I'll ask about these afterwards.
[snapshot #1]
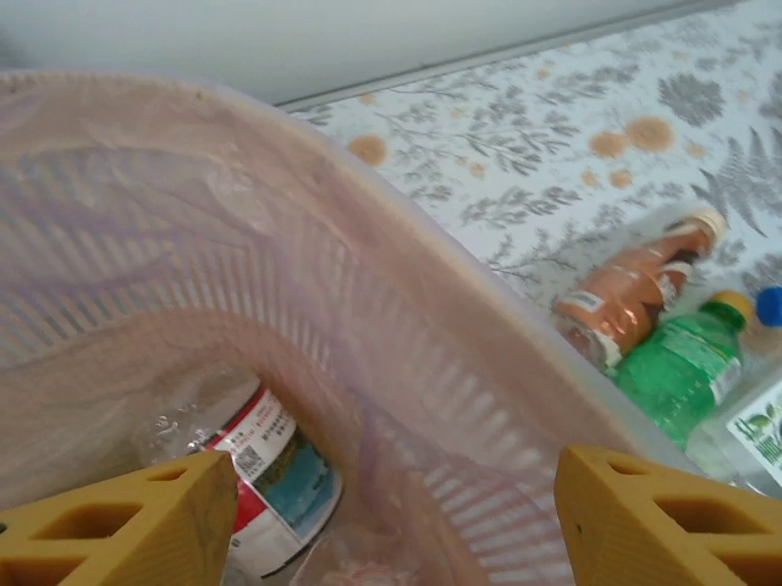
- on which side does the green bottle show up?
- Right.
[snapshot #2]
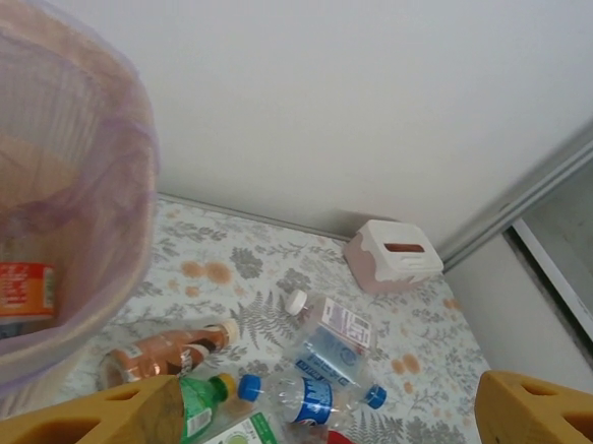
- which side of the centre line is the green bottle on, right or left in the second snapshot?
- Left.
